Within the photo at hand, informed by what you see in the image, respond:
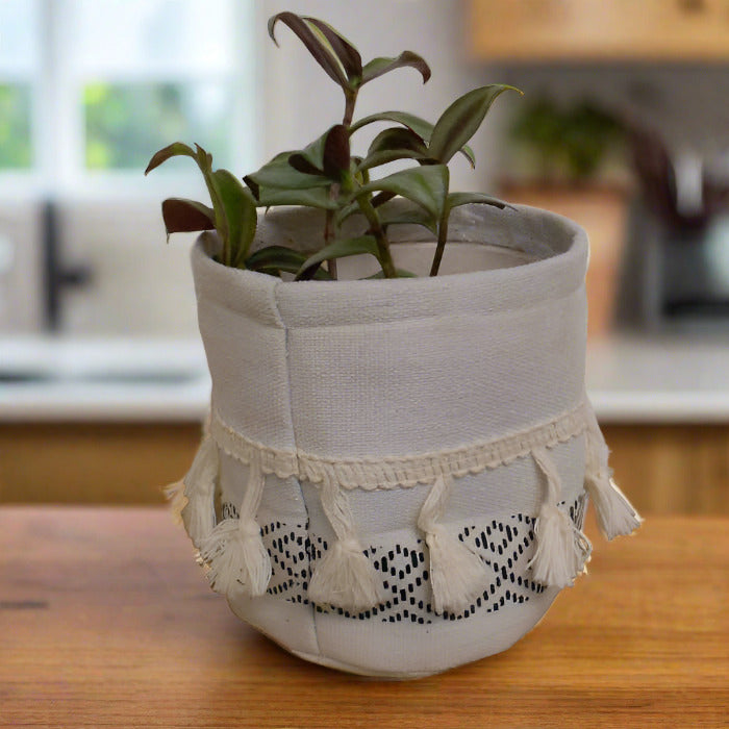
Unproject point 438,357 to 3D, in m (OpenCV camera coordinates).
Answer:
(0.03, 0.00, 0.48)

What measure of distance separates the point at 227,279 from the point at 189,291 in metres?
1.74

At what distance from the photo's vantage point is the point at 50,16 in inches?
84.4

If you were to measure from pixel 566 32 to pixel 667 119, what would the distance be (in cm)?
45

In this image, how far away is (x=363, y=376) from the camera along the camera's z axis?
0.48 meters

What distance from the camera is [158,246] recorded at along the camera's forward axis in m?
2.18

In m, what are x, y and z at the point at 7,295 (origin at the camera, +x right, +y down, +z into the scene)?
(-0.74, -0.14, 2.18)

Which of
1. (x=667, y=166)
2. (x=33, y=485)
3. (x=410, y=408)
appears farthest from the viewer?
(x=667, y=166)

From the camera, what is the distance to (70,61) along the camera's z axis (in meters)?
2.18

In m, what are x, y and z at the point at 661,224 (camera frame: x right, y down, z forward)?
(0.55, -0.26, 1.93)

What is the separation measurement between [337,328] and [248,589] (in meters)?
0.14

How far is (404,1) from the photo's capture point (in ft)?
6.52

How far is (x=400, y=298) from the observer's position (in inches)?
18.4

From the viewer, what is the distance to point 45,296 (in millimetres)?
2191

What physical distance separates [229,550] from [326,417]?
0.30 feet

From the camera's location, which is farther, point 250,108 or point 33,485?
point 250,108

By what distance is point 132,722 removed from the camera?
0.51m

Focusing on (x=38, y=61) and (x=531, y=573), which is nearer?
(x=531, y=573)

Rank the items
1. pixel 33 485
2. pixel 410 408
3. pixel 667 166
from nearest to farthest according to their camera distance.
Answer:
pixel 410 408
pixel 33 485
pixel 667 166

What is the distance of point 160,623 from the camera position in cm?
62

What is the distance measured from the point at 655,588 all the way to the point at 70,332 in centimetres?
176

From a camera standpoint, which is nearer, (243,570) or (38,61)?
(243,570)

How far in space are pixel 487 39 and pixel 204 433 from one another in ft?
4.34
